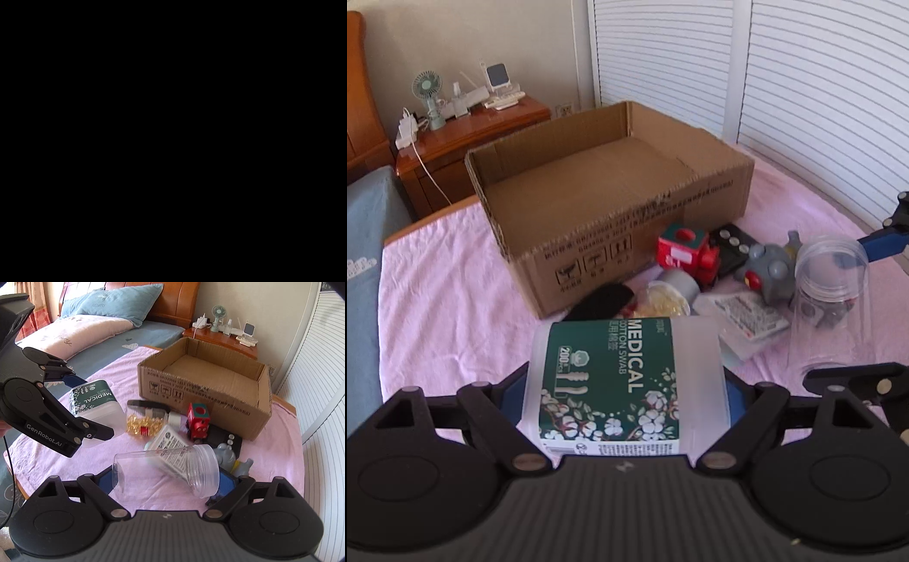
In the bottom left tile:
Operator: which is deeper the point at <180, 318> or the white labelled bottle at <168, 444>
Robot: point at <180, 318>
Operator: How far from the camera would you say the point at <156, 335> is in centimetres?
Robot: 81.3
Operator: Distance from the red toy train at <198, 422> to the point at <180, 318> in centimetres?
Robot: 106.1
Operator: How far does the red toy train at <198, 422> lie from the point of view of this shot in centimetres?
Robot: 24.8
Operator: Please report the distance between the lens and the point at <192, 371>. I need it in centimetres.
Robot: 39.6
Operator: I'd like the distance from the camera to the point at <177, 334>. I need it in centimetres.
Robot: 87.0
